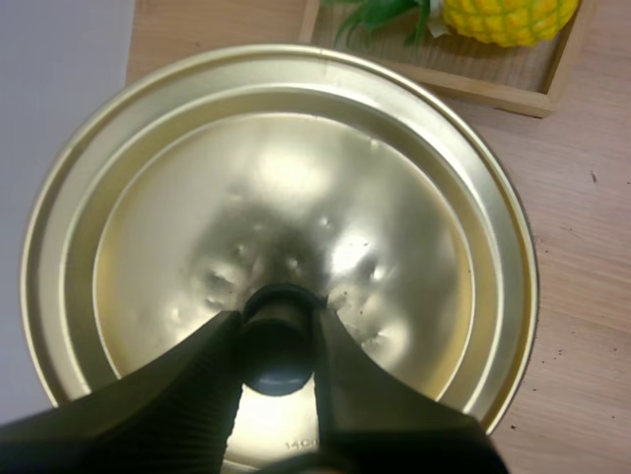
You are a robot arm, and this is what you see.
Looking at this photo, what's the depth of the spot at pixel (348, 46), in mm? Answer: 254 mm
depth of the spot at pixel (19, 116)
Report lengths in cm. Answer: 25.7 cm
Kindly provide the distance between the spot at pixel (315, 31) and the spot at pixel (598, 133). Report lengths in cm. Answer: 18.6 cm
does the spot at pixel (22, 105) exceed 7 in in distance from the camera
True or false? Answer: True
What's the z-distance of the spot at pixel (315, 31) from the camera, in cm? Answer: 24.7 cm
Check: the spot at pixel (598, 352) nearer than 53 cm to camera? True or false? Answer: True
